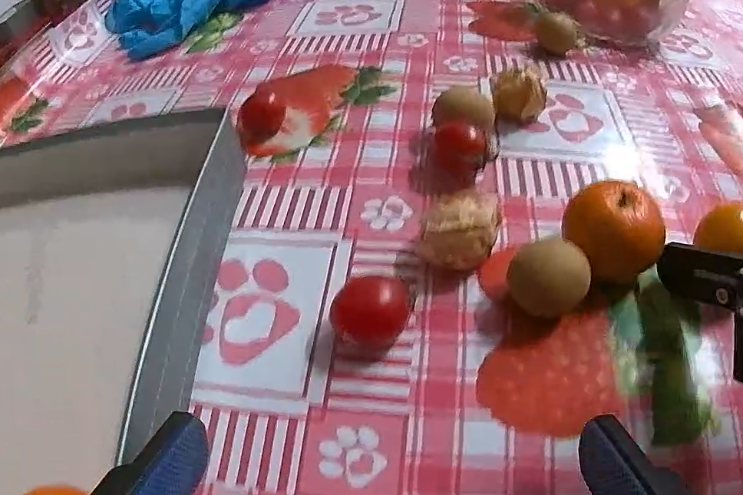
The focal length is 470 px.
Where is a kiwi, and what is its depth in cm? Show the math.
Pixel: (547, 273)
Endpoints: (509, 293), (588, 264)
Size in pixels = sqrt((588 - 509)^2 + (293 - 264)^2) = 84 px
Physical size ≈ 2.7 cm
Distance from the camera = focal length * physical size / size in pixels = 470 * 2.7 / 84 = 15.1 cm
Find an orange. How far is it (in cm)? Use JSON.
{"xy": [611, 221], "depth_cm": 14.2}
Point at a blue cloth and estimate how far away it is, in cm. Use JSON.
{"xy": [159, 6], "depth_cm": 31.7}
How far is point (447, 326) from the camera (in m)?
0.155
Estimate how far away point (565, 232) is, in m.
0.157
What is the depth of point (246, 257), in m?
0.177
